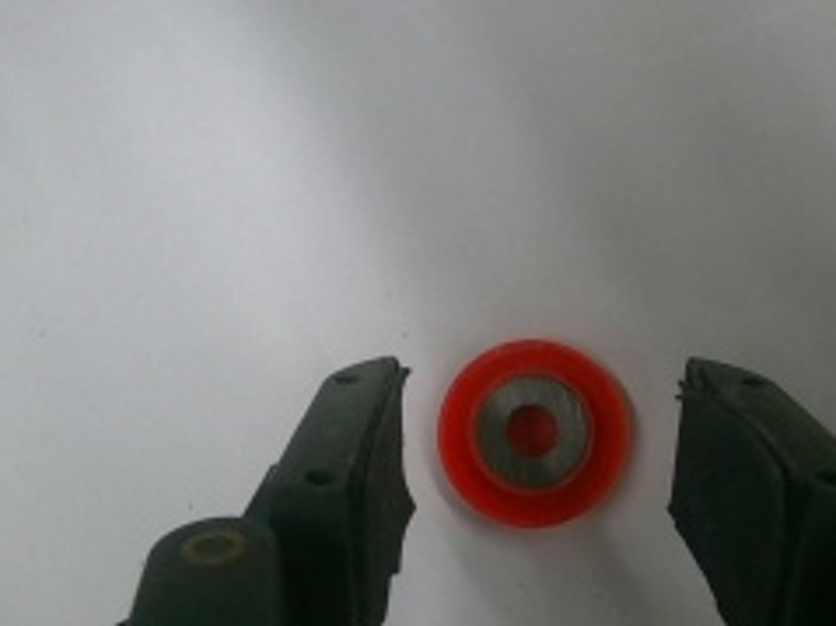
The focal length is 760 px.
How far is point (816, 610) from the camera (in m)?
0.068
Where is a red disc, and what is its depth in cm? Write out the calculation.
Location: (526, 505)
Opposite edges: (438, 433), (627, 433)
Apparent size = 627 − 438 = 189 px
True size ≈ 2.9 cm
Distance = focal length × true size / apparent size = 760 × 2.9 / 189 = 11.7 cm
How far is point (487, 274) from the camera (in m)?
0.130
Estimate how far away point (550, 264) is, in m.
0.129
